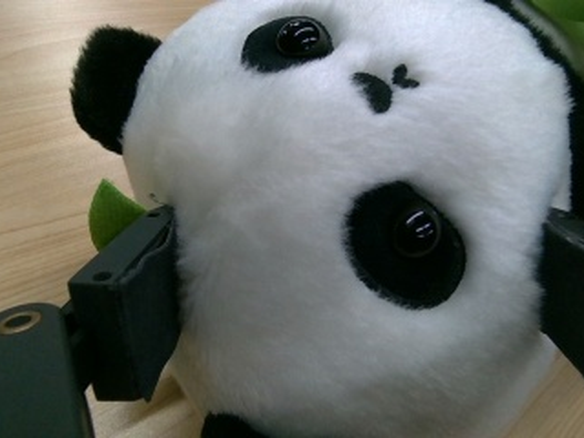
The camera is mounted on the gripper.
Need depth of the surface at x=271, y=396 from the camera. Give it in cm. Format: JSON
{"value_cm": 7.5}

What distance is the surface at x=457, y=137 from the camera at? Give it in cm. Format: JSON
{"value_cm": 7.0}

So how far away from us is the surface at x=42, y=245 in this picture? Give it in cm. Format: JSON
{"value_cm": 15.6}

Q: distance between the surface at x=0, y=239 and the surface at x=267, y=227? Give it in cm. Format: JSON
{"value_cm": 13.2}

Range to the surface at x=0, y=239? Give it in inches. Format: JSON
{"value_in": 6.1}

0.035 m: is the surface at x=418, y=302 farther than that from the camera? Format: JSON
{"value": true}

